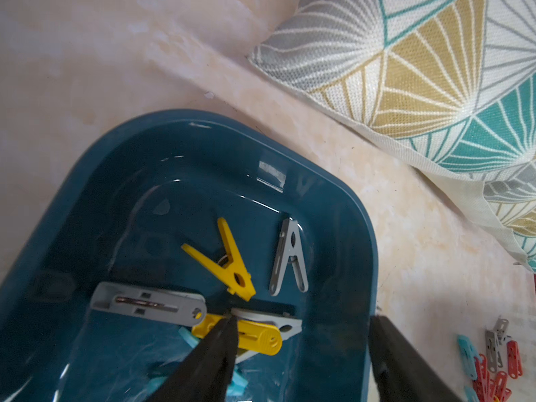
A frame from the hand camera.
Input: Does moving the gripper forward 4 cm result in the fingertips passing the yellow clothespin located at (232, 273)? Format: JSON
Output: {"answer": false}
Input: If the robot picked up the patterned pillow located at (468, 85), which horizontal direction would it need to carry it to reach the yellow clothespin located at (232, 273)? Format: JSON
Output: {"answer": "left"}
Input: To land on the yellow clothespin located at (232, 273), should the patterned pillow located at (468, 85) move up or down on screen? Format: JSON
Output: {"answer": "down"}
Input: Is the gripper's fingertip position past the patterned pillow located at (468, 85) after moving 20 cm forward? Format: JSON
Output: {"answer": true}
